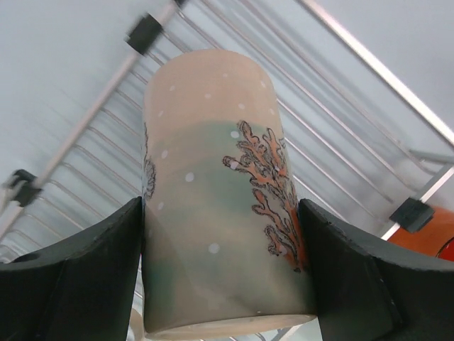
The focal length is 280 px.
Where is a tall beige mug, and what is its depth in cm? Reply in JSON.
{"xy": [224, 262], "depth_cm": 9.9}
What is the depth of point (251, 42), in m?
0.302
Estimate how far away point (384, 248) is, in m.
0.078
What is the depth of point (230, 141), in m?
0.125
